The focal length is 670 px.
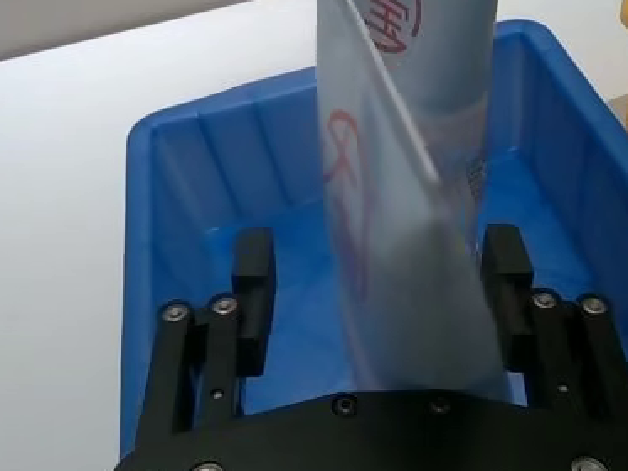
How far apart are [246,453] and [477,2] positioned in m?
0.119

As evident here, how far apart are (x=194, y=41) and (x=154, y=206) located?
182mm

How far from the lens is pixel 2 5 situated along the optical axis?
1.316 feet

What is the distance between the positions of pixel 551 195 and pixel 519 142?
1.33 inches

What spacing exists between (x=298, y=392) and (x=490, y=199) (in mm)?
124

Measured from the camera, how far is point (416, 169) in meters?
0.118

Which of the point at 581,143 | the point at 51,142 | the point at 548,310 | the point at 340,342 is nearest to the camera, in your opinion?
the point at 548,310

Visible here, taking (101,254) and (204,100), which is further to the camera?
(101,254)

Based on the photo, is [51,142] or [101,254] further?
[51,142]

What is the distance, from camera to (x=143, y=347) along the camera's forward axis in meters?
0.225

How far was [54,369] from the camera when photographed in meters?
0.290

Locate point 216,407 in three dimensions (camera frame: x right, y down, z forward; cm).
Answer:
(-2.0, 3.5, 14.0)

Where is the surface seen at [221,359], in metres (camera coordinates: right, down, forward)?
(-0.020, 0.027, 0.148)

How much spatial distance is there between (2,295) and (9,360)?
0.036 meters

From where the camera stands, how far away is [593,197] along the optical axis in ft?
0.817

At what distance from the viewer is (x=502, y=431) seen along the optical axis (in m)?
0.119

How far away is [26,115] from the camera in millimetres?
394

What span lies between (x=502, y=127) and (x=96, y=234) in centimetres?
20.4

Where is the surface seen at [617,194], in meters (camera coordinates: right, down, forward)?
(0.108, -0.015, 0.229)

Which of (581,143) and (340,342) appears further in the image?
(340,342)

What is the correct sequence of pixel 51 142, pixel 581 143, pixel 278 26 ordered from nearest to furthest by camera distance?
1. pixel 581 143
2. pixel 51 142
3. pixel 278 26

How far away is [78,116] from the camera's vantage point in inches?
15.25

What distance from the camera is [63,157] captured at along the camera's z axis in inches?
14.52
